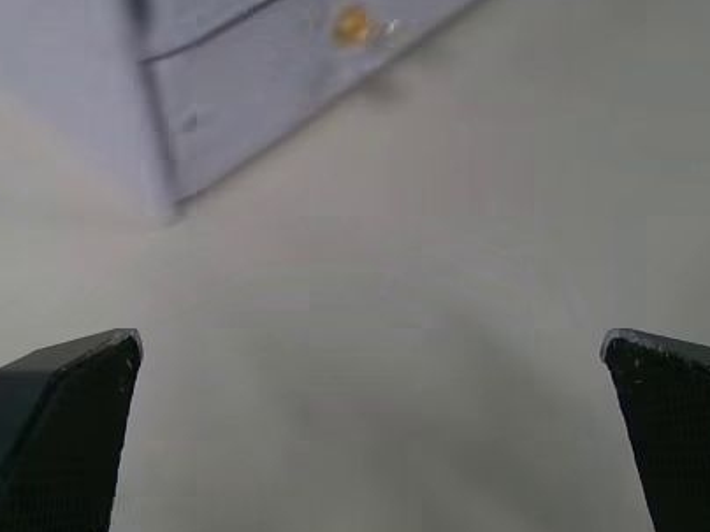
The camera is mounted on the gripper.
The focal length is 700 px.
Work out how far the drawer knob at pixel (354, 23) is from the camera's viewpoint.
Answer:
approx. 23.6 cm
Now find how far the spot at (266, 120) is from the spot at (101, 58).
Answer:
approx. 6.1 cm
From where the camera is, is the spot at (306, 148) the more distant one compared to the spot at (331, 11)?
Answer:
yes
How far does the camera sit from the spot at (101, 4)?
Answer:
approx. 16.9 cm
